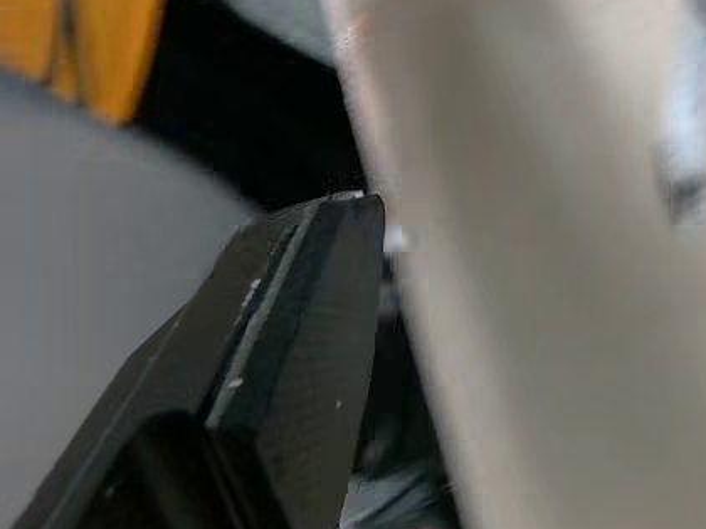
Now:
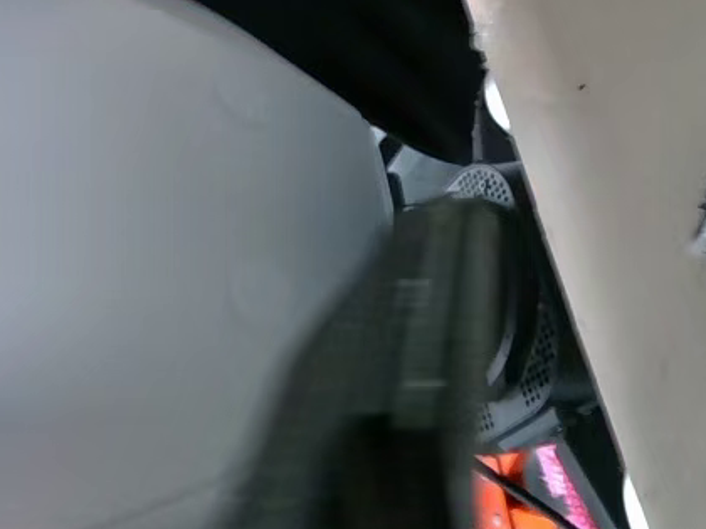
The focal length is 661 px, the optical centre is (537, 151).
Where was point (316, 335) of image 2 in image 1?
on the gripper
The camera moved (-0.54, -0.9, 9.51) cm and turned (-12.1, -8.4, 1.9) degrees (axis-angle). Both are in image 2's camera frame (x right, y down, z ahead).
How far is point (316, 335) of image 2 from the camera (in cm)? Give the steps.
Match in image 1: it moves with the camera, so can't triangulate
Depth ≈ 7.1 cm
